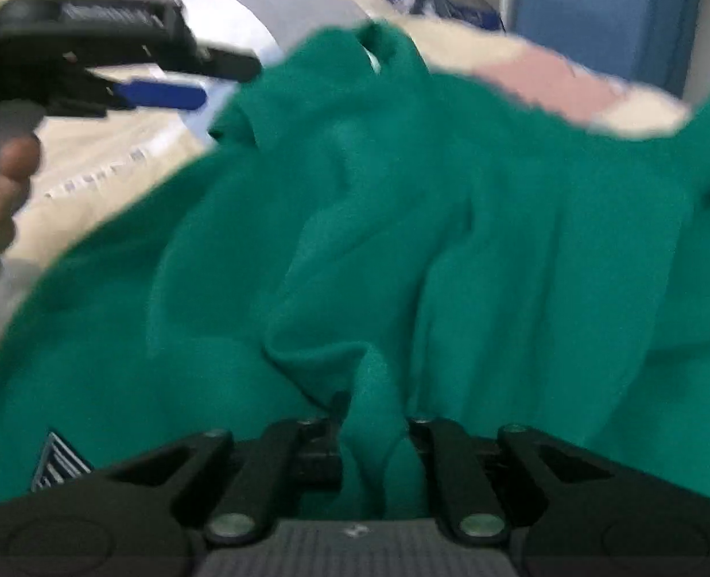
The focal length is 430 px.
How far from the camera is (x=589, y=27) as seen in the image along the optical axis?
89.2cm

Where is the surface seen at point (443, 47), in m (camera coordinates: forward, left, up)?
(0.535, -0.126, 0.349)

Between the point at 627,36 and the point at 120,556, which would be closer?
the point at 120,556

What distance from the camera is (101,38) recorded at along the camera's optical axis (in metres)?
0.13

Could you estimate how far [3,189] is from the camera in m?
0.14

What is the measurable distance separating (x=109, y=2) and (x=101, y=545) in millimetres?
191

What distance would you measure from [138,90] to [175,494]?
0.569ft

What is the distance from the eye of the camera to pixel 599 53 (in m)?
0.92

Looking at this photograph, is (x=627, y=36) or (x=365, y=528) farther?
(x=627, y=36)

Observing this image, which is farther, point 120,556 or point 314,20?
point 314,20

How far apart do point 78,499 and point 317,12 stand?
1.958 feet

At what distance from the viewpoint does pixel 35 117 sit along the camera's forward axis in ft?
0.47

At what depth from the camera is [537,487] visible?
6.3cm

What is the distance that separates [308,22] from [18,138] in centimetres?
44.7

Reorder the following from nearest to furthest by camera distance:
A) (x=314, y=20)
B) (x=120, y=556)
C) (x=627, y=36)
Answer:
(x=120, y=556) → (x=314, y=20) → (x=627, y=36)

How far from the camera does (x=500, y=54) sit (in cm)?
53.3

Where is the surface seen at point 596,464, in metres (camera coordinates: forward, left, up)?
(0.069, -0.048, -0.034)

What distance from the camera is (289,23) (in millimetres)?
468

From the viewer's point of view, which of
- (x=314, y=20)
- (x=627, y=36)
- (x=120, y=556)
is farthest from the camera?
(x=627, y=36)

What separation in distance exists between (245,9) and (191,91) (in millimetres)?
381

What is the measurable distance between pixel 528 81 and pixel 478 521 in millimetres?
560

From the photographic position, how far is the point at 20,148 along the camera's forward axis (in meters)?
0.14

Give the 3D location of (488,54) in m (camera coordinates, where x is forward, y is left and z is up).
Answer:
(0.528, -0.191, 0.340)
